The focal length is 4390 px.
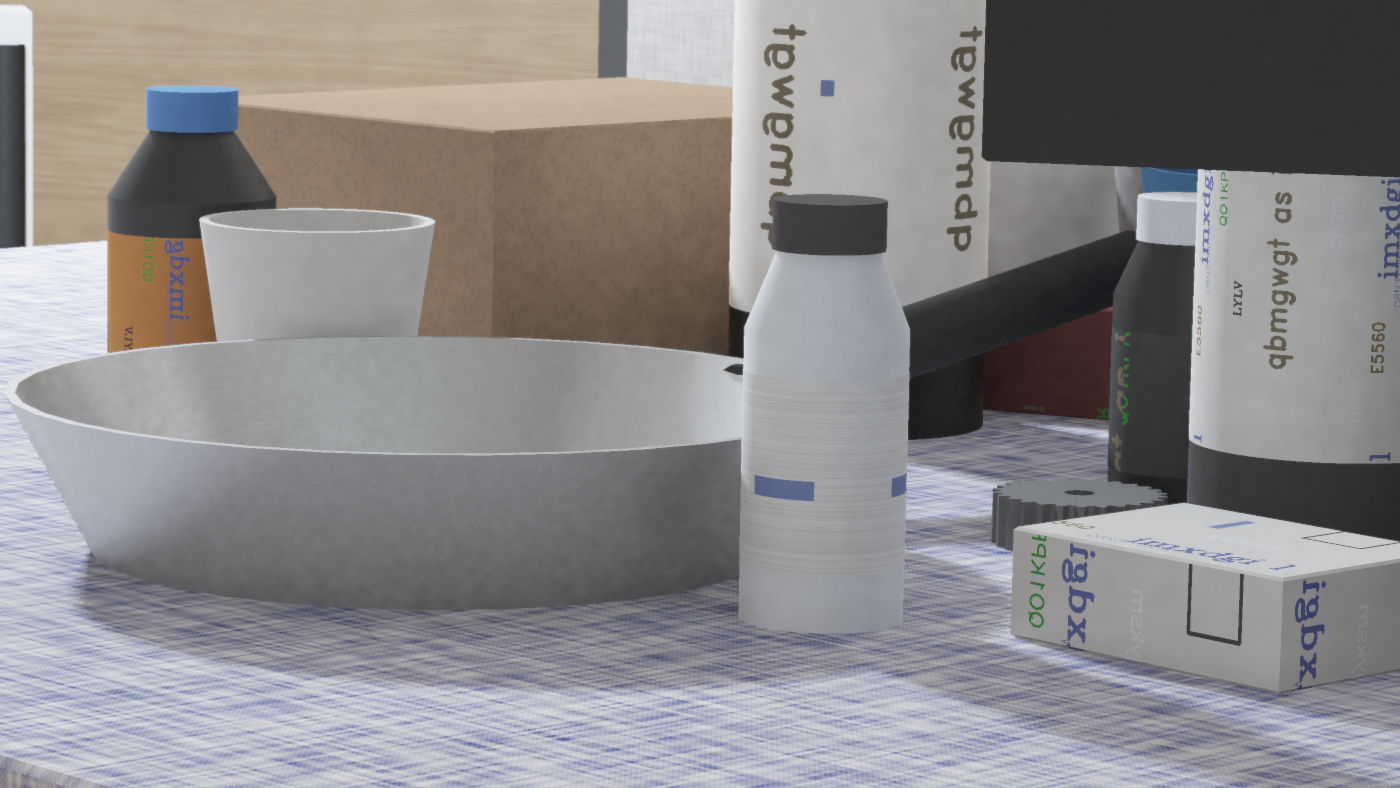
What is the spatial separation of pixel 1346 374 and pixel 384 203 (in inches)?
18.85

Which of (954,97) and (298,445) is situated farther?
(954,97)

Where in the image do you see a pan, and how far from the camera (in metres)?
(450,500), 1.135 metres

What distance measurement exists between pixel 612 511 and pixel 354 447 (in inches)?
8.19

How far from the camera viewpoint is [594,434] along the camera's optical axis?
4.391ft

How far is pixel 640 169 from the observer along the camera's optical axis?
155.9 cm

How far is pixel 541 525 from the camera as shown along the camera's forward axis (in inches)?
45.09

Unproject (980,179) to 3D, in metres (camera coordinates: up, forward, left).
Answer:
(0.072, 1.478, -0.094)

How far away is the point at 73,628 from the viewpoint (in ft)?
3.682

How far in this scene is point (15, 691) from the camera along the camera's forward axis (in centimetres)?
104.5

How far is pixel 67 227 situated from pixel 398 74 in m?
0.430

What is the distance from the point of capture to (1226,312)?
1.186m

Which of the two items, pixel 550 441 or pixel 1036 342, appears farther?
pixel 1036 342

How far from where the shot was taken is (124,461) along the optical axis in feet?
3.803

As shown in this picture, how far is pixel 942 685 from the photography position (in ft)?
3.518

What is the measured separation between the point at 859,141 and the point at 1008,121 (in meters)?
0.480

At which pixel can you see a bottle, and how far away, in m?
[825,425], 1.127 m

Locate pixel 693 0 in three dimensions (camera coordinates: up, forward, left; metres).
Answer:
(0.200, 2.229, 0.003)

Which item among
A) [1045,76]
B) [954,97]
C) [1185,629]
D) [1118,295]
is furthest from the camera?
[954,97]
